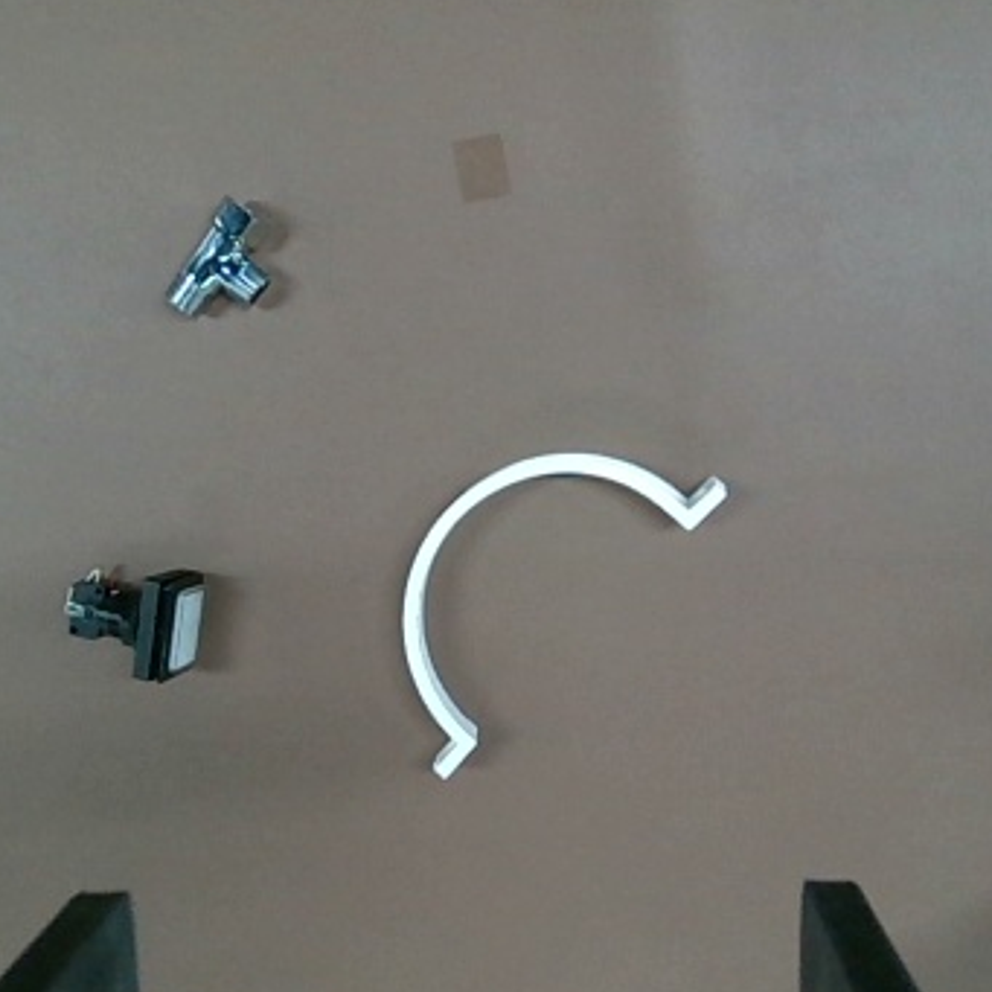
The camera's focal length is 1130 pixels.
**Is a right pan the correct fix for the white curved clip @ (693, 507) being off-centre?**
Yes.

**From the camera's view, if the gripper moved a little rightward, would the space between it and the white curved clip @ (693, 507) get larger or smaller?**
Smaller.

